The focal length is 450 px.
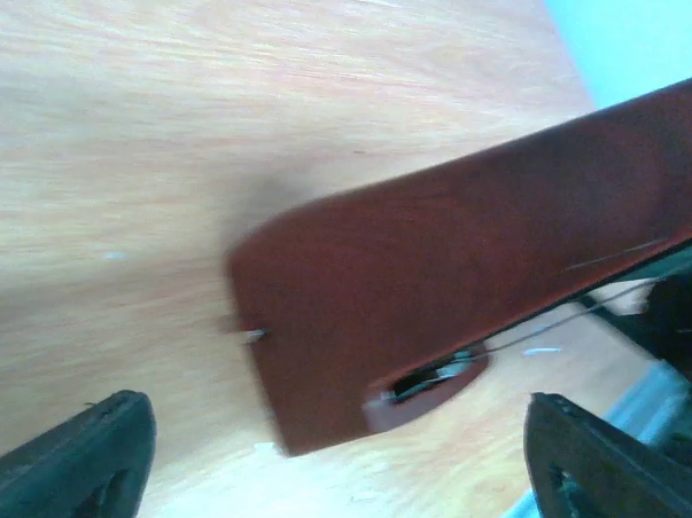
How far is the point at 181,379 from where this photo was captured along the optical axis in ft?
0.621

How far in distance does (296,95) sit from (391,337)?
7.63 inches

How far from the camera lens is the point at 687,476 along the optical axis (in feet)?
0.197

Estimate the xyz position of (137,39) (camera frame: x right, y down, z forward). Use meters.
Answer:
(-0.110, -0.116, 0.233)

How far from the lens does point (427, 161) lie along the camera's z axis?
34.6 cm

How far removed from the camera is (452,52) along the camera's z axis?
16.98 inches

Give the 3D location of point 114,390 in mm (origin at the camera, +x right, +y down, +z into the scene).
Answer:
(-91, 52, 173)

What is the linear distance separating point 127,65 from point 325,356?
0.588ft

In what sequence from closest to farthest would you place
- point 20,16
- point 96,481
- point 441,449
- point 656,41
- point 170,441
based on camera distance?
point 96,481 → point 170,441 → point 20,16 → point 441,449 → point 656,41

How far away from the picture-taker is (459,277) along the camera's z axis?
0.484 feet

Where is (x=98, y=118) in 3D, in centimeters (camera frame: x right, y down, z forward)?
(-11.6, -6.6, 20.7)

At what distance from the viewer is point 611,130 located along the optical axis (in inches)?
5.33

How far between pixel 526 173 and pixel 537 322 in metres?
0.246

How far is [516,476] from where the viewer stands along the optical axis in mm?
286

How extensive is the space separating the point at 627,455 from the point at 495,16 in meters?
0.571

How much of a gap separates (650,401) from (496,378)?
221 millimetres

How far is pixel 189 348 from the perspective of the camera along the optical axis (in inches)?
7.70

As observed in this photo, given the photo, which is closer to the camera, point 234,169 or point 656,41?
point 234,169

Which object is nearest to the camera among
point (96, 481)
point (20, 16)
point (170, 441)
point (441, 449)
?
point (96, 481)

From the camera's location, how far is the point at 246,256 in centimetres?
20.2

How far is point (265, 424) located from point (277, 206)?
0.114 metres

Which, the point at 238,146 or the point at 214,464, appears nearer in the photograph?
the point at 214,464

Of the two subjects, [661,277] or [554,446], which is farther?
[661,277]
